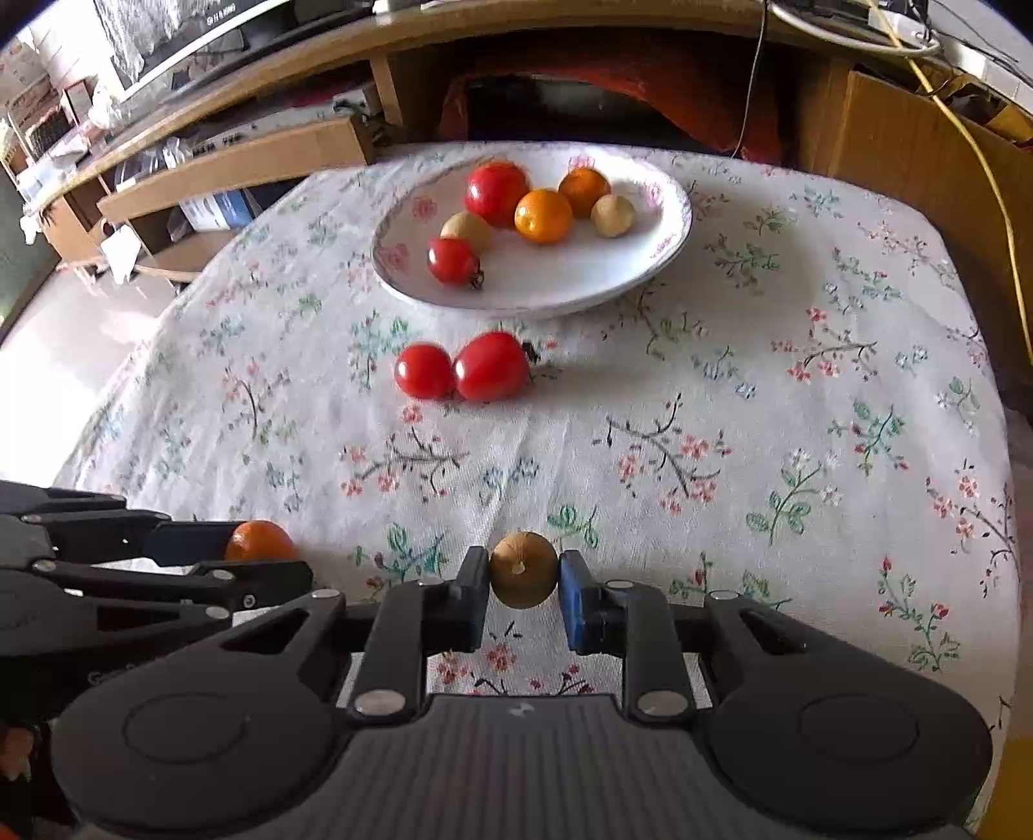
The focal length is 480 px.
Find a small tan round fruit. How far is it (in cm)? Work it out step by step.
Pixel: (523, 570)
Opposite edges: (523, 531), (523, 609)
Size in pixels = 609 - 531 = 78 px
Physical size ≈ 2.3 cm
Distance from the camera = focal length · physical size / size in pixels = 480 · 2.3 / 78 = 14.2 cm
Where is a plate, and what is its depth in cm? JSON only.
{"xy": [549, 285], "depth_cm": 25.0}
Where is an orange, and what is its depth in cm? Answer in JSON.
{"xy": [260, 541], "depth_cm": 16.9}
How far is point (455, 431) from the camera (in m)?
0.220
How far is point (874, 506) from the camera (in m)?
0.162
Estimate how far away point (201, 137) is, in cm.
45.2
